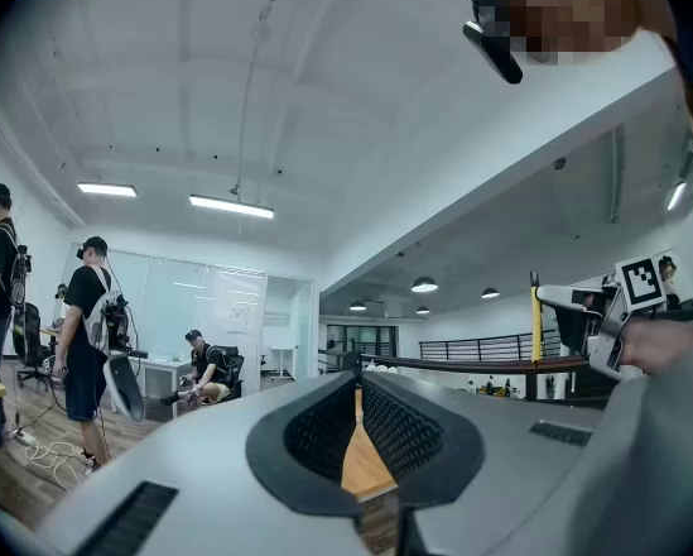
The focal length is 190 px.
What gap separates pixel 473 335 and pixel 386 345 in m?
3.764

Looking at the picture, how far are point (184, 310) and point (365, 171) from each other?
13.104 feet

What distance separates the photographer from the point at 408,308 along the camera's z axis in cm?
748.9

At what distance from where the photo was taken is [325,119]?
221.3cm

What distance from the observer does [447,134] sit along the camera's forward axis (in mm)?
1491

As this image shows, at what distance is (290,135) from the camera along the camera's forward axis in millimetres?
2423

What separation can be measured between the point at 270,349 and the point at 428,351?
6.973 metres

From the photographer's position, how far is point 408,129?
2.094 meters

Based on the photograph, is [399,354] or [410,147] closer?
[410,147]

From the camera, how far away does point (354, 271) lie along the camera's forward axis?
113.11 inches

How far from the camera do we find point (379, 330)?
8339mm

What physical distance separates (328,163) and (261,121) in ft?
4.009

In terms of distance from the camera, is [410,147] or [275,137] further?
[275,137]

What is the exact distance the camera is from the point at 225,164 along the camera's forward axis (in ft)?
8.961

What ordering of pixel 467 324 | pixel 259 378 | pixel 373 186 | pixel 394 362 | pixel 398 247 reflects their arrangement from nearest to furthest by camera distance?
1. pixel 394 362
2. pixel 398 247
3. pixel 373 186
4. pixel 259 378
5. pixel 467 324

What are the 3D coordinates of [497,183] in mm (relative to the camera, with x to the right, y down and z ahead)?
(1115, -714, 1099)

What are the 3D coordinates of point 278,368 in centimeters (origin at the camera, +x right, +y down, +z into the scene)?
(-233.7, 304.4, 594.3)
